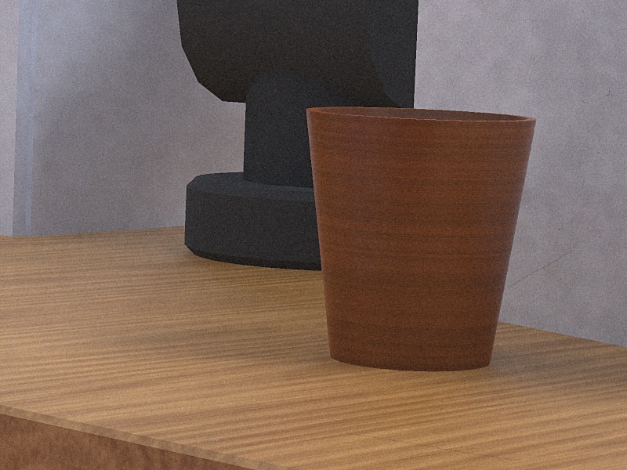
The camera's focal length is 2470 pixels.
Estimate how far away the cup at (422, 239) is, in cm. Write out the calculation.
Real size ≈ 6.5 cm
Opposite edges: (318, 235), (512, 244)
Size in the image = sqrt((512 - 318)^2 + (244 - 235)^2) = 194 px
Depth = focal length * real size / size in the image = 2470 * 6.5 / 194 = 82.8 cm
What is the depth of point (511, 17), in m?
0.940
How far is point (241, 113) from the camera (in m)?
1.307
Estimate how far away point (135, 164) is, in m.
1.249
